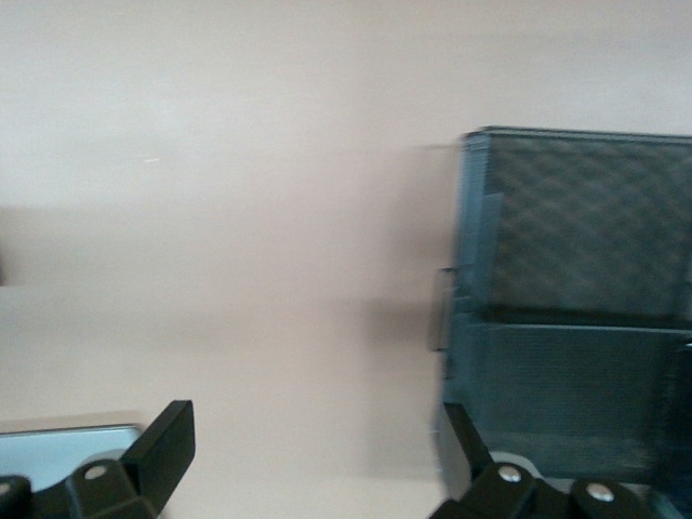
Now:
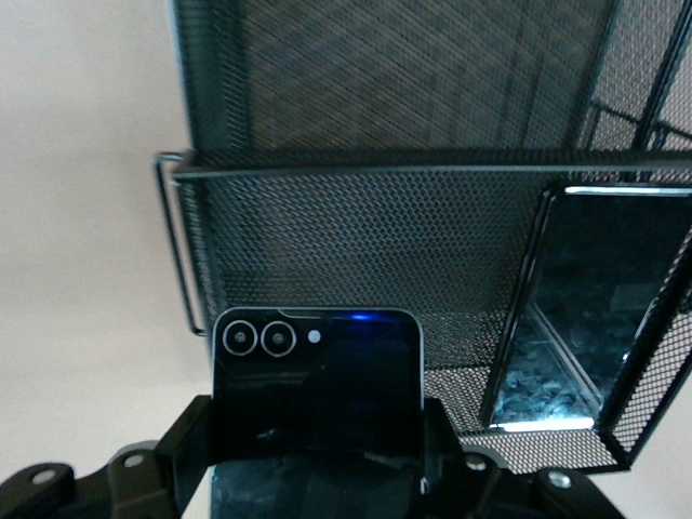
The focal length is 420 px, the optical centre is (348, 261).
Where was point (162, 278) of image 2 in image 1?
[371, 387]
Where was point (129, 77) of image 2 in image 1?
[386, 256]
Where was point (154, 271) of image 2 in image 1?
[366, 381]
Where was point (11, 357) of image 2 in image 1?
[246, 439]
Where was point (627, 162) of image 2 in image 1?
out of view
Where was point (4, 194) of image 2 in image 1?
[289, 321]
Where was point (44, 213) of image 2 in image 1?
[308, 335]
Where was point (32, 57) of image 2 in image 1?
[335, 244]
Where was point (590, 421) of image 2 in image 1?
out of view
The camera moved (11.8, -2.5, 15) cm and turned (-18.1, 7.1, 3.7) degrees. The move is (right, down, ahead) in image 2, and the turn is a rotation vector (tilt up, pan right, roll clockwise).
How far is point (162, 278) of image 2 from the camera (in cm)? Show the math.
Same point in image 1: (371, 387)
Lens distortion: small
With the camera's turn undone = (371, 387) rotated by (18.1, -7.1, -3.7) degrees = (322, 251)
Shift in x = 322 - 162 = 160 px
Pixels from centre = 322 - 348 = -26 px
Depth = (focal length · move right - pixels from centre · move ahead) / shift = (420 · 11.8 - (-26) · 15) / 160 = (4956 - (-390)) / 160 = 5346 / 160 = 33.4 cm
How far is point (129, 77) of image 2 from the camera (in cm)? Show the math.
Same point in image 1: (386, 256)
Lens distortion: small
With the camera's turn undone = (386, 256) rotated by (18.1, -7.1, -3.7) degrees = (329, 117)
Shift in x = 329 - 129 = 200 px
Pixels from centre = 329 - 348 = -19 px
Depth = (focal length · move right - pixels from centre · move ahead) / shift = (420 · 11.8 - (-19) · 15) / 200 = (4956 - (-285)) / 200 = 5241 / 200 = 26.2 cm
